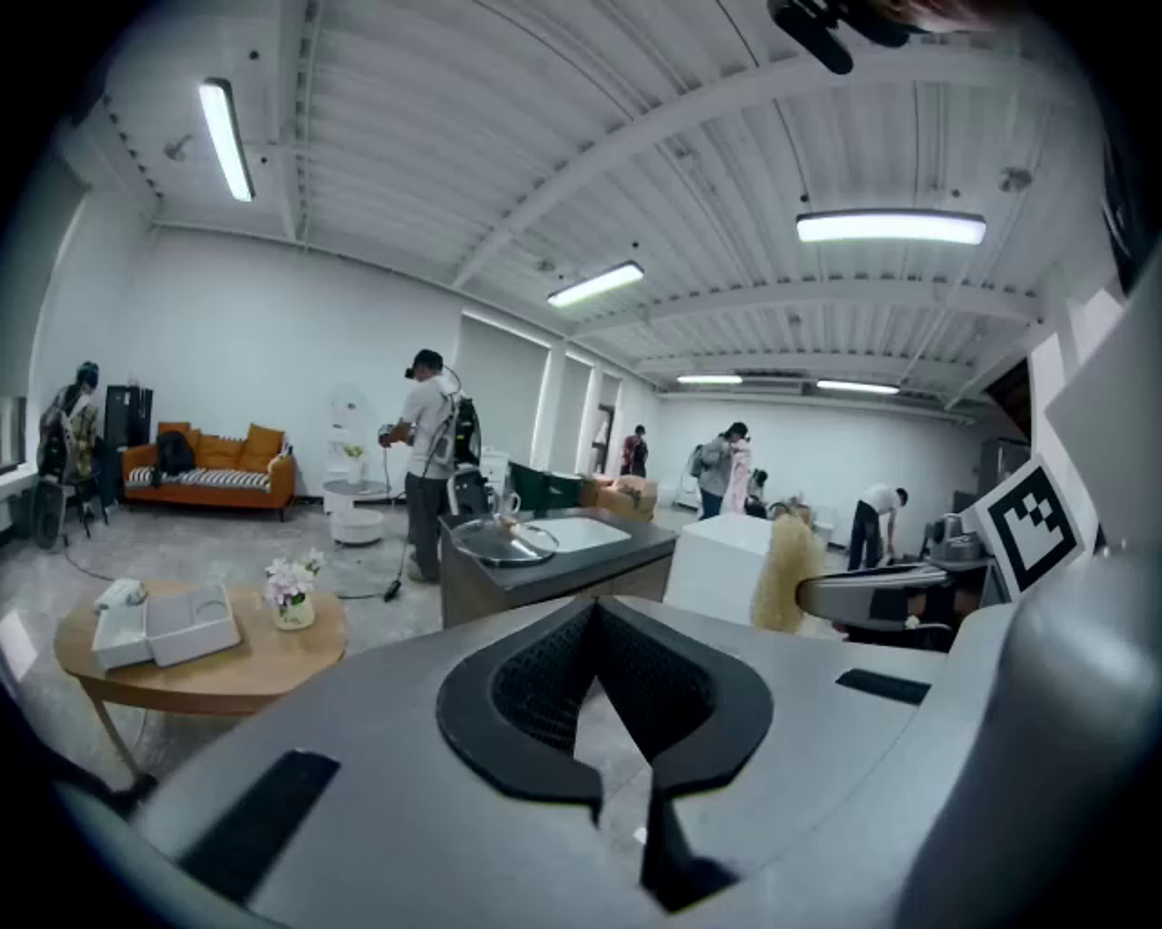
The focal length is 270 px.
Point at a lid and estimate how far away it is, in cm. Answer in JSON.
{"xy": [502, 543], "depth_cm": 73.7}
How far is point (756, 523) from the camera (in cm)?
244.6
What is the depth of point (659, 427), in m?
5.855
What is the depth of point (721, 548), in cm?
173.8
